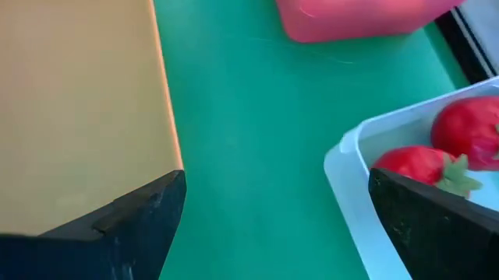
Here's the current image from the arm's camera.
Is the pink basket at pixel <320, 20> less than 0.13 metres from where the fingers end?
Nope.
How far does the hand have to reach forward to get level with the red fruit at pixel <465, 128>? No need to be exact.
10 centimetres.
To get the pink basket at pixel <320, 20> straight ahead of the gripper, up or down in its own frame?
Up.
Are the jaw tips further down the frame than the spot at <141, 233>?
Nope.
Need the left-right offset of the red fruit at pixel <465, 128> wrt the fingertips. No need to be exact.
Right by 17 centimetres.
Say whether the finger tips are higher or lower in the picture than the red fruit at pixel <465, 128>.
Lower.
